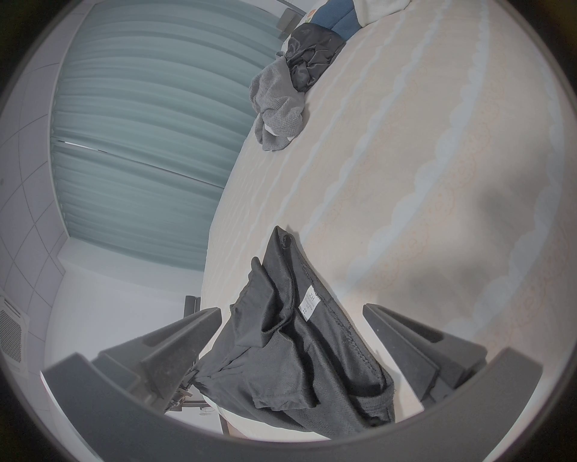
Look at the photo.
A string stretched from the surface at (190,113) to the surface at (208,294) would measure one hundred forty-three centimetres.
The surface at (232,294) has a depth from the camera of thirty-six centimetres.
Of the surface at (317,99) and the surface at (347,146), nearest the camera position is the surface at (347,146).
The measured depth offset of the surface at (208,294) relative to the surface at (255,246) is forty centimetres.
